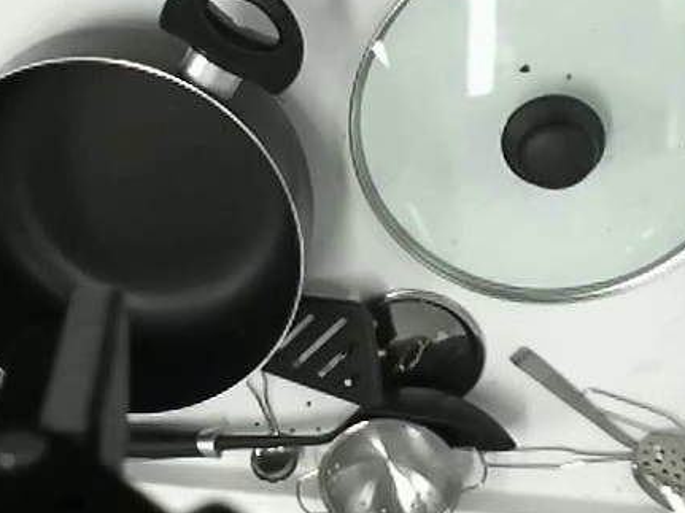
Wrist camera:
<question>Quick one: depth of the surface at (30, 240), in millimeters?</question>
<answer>around 834 mm</answer>
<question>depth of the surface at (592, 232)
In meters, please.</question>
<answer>around 0.777 m</answer>
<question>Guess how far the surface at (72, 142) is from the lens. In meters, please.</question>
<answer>around 0.806 m</answer>
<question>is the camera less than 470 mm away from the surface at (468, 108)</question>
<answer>no</answer>
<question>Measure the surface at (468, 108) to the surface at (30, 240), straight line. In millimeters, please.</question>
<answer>around 329 mm</answer>
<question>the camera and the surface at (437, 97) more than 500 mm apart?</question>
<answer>yes</answer>
